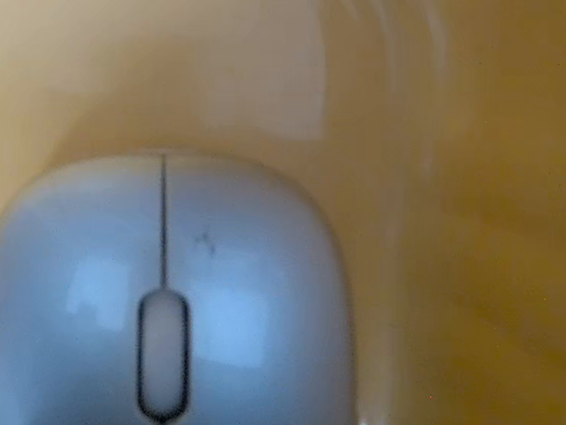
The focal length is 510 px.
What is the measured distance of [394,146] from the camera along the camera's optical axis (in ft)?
0.296

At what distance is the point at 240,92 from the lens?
80 mm

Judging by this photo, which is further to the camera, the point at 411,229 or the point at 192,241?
the point at 411,229

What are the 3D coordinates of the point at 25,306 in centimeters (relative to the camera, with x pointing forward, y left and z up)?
(5.8, 3.2, -1.1)

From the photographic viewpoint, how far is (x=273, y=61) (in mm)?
80

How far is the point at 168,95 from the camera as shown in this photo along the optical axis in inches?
3.03

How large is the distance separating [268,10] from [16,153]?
0.145 feet

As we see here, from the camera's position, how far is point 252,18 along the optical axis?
0.253 ft

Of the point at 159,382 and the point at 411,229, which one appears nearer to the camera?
the point at 159,382

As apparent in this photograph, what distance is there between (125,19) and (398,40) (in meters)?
0.043

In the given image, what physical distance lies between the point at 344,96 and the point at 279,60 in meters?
0.012

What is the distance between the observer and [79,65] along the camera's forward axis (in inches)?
2.83

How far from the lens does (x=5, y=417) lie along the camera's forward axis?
0.190ft

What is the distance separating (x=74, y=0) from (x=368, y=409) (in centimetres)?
8.7

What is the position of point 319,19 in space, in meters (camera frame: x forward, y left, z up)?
(0.080, -0.005, 0.028)

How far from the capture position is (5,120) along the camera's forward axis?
0.071 meters

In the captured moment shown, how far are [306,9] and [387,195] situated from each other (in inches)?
1.28

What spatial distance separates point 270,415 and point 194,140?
4.0 cm

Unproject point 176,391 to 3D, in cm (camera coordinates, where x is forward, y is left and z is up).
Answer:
(6.2, 1.4, -2.1)

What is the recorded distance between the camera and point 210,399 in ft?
0.207
